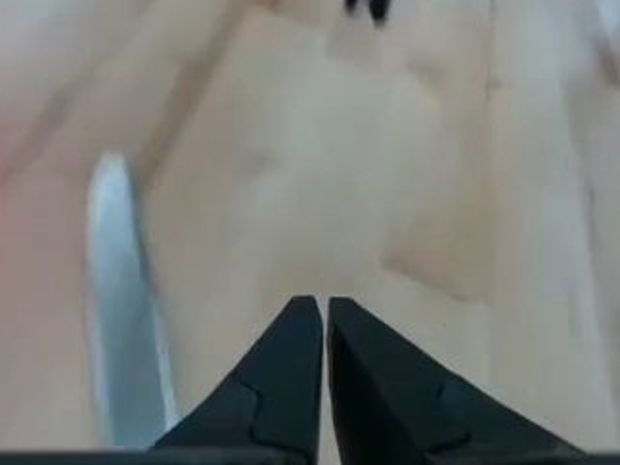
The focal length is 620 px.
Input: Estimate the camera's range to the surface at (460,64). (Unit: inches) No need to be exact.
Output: Roughly 13 in from the viewpoint.
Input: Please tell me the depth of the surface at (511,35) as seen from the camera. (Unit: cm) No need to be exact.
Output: It's 38 cm away.
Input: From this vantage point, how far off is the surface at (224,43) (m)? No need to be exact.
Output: About 0.29 m from the camera.
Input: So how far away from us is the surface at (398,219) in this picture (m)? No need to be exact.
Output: Close to 0.25 m.
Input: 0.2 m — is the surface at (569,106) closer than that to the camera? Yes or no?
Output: No.
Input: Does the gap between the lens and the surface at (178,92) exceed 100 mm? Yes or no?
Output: Yes.
